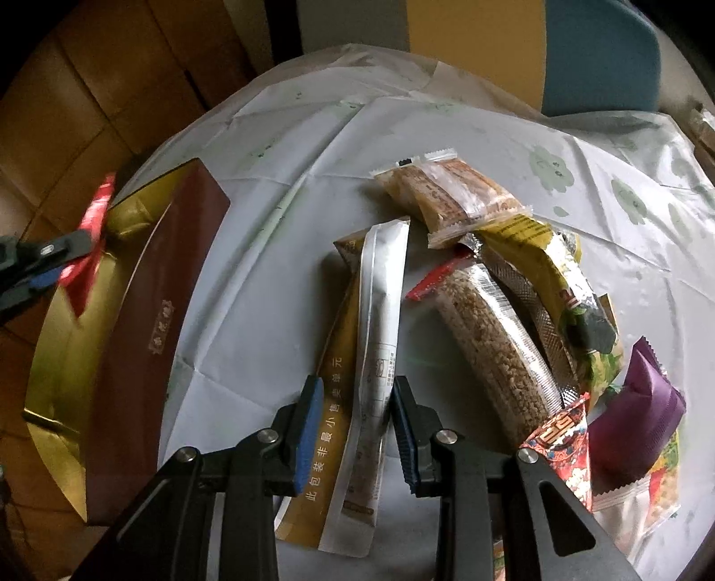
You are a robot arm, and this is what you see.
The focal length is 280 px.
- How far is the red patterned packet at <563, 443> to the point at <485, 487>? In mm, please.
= 44
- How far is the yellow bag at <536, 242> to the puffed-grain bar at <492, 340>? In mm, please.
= 56
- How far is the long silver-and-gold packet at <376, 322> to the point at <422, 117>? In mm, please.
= 234
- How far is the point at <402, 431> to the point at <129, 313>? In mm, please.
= 151
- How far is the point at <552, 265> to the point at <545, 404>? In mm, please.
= 62
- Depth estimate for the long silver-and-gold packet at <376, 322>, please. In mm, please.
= 117
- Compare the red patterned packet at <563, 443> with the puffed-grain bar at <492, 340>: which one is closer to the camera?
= red patterned packet
